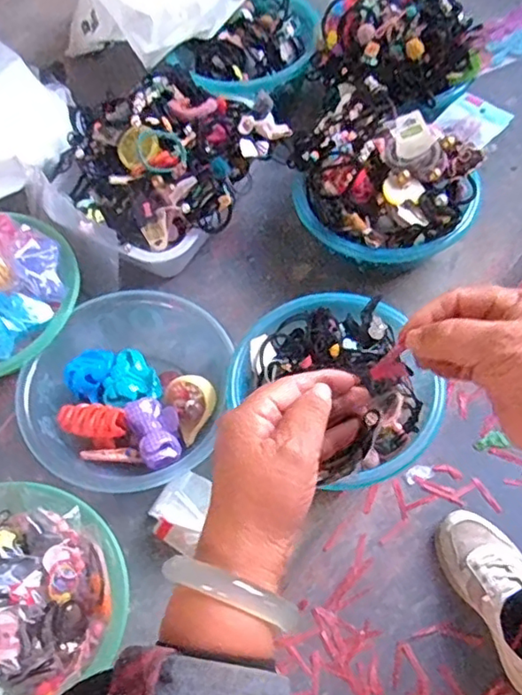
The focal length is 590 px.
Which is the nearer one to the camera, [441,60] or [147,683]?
[147,683]

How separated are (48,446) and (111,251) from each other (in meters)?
0.247

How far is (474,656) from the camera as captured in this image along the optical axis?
708 mm

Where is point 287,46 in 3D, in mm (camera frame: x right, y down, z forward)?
(38, -435, 944)

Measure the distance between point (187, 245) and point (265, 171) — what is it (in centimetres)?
19.7

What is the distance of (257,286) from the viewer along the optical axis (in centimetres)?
80.4

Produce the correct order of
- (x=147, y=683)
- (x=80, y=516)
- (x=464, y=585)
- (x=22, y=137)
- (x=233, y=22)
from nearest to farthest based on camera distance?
(x=147, y=683)
(x=80, y=516)
(x=464, y=585)
(x=22, y=137)
(x=233, y=22)

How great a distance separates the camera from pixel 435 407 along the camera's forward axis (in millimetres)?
608

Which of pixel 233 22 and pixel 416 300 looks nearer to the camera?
pixel 416 300

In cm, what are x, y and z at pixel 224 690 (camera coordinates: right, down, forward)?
(-1.7, 15.9, 25.4)

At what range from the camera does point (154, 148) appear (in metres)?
0.735

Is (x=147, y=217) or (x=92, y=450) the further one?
(x=147, y=217)

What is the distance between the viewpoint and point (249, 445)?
0.981ft

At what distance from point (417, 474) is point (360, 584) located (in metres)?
0.181

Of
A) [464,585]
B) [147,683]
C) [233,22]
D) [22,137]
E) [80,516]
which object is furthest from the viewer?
[233,22]

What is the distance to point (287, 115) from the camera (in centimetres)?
91.4

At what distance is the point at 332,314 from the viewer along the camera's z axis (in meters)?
0.670

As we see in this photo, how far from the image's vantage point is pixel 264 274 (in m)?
0.814

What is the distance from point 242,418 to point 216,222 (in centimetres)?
48.1

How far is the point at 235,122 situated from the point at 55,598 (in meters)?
0.599

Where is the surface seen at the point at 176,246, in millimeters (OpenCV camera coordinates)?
(-103, -118, 741)

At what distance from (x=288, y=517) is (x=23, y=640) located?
1.165ft

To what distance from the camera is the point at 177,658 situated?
0.259 meters
